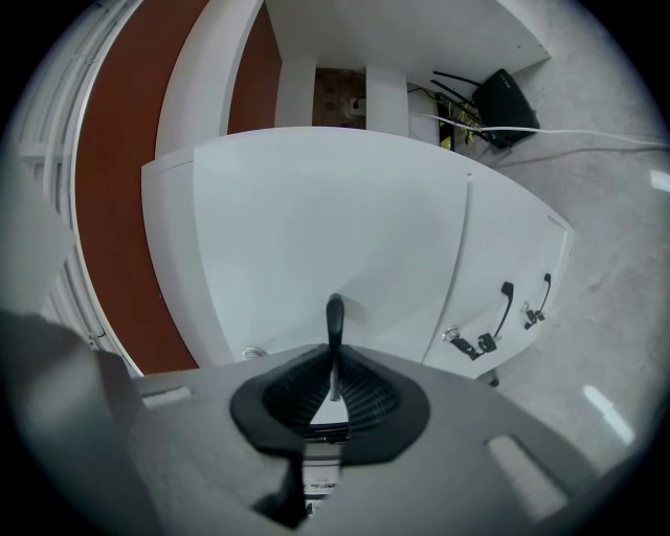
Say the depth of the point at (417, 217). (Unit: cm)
9.4

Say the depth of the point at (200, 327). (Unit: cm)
12.0

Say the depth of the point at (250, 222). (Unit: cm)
10.8

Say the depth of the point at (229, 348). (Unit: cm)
13.1

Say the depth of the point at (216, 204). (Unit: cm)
9.6

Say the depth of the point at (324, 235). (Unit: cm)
10.8

